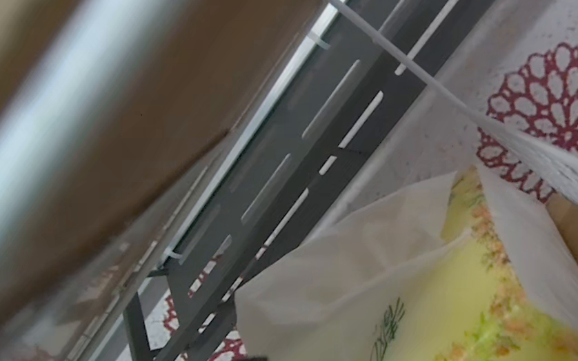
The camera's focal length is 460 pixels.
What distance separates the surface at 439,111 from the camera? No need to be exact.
Somewhere near 403 mm.
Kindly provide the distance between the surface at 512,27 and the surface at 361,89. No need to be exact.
~161 mm
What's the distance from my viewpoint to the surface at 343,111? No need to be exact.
I'd estimate 300 mm.
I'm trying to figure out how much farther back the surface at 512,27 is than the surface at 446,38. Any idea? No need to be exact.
Looks like 84 mm.
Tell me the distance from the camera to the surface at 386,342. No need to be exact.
Estimated at 210 mm.
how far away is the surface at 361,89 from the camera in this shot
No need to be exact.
About 297 mm from the camera.
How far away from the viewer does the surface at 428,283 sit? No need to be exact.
Depth: 200 mm.
